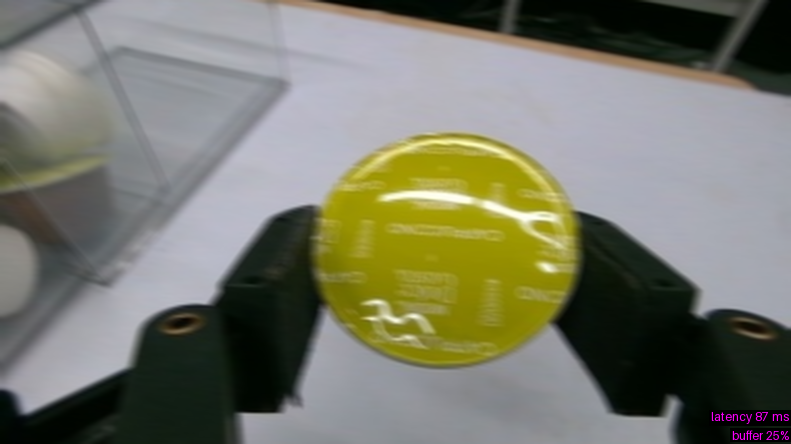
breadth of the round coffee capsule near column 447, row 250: 2.0 inches
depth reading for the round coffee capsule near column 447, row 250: 3.3 inches
